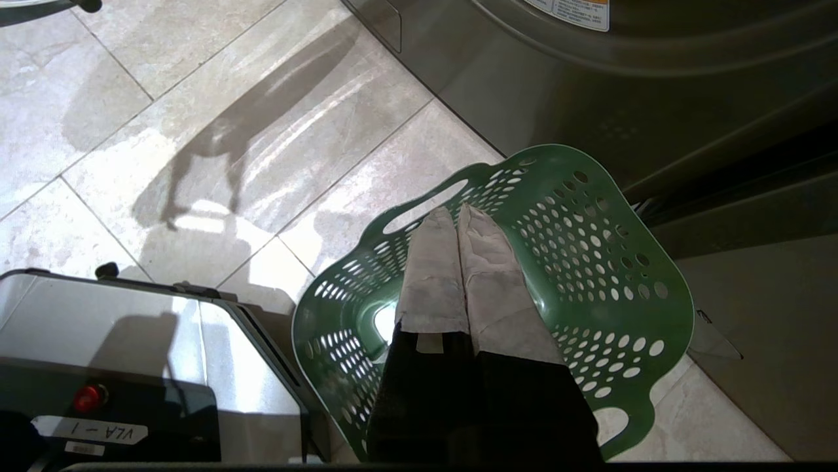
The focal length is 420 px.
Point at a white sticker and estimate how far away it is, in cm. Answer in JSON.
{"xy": [56, 427], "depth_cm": 44.9}
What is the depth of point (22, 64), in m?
0.766
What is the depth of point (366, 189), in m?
0.745
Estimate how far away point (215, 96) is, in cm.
77.2
